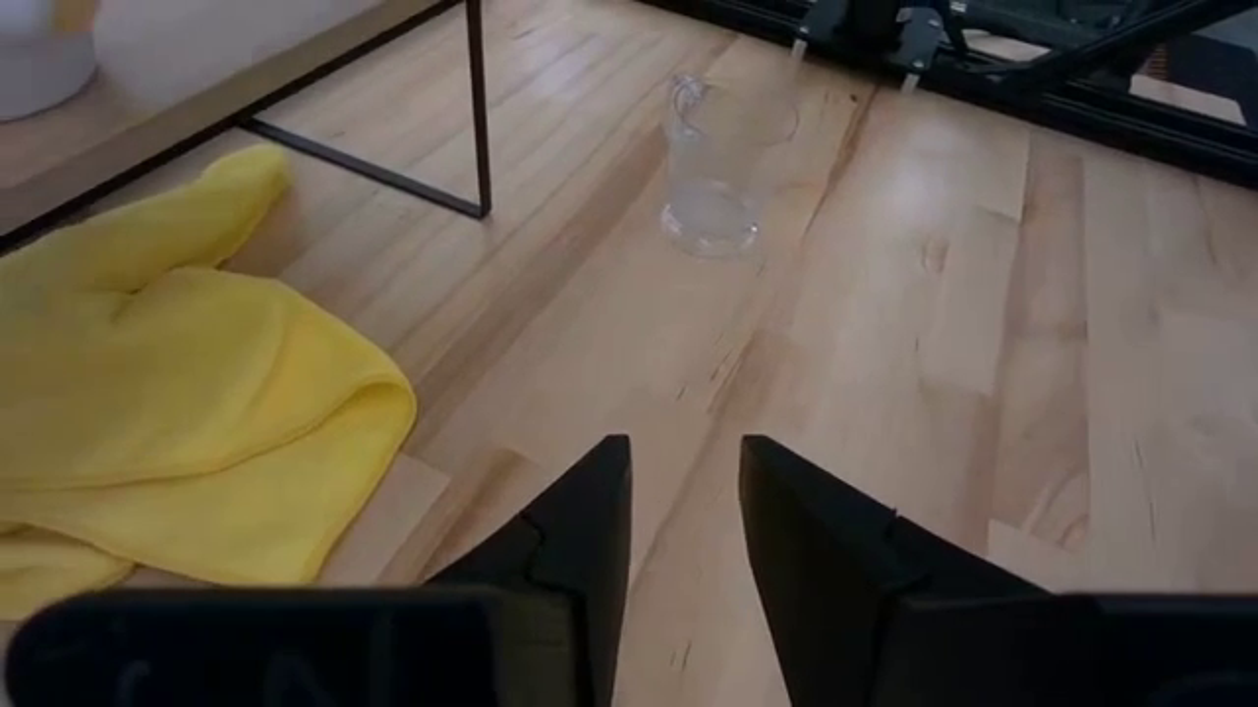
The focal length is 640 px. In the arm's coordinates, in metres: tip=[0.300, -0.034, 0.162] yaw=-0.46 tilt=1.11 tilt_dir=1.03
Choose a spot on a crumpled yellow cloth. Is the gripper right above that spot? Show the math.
Crumpled yellow cloth: at (179, 395)
Spot straight below the gripper: below the image
Error right in the image ≈ -0.185 m
Error up in the image ≈ 0.112 m
Image right, in the arm's axes = (cos(yaw), sin(yaw)) = (cos(-0.46), sin(-0.46)) = (0.896, -0.444)
Image up, in the arm's axes = (-sin(yaw), cos(yaw)) = (0.444, 0.896)
Move = error right × image right + error up × image up = -0.185 × (0.896, -0.444) + 0.112 × (0.444, 0.896) = (-0.116, 0.182) m
Target = tip + move = (0.300, -0.034) + (-0.116, 0.182) = (0.184, 0.148) m
Distance to move = √((-0.116)² + 0.182²) = 0.216 m
Lined up (within 0.02 m)? 0.216 ≥ 0.02, so no
